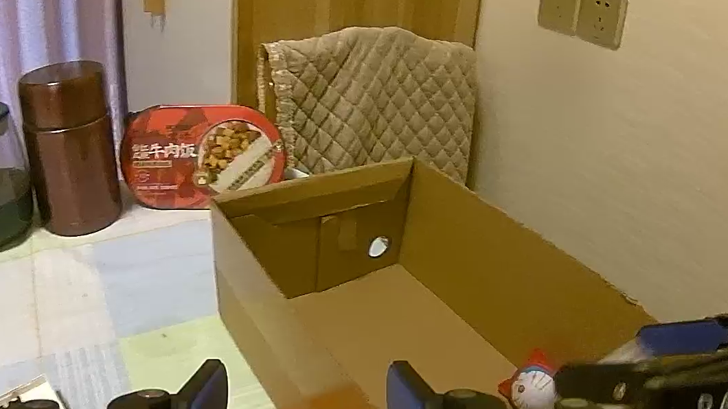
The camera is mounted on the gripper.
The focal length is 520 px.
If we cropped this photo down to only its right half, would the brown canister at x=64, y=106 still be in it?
no

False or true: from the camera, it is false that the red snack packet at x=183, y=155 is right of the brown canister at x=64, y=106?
false

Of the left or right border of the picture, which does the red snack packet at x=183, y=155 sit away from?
right

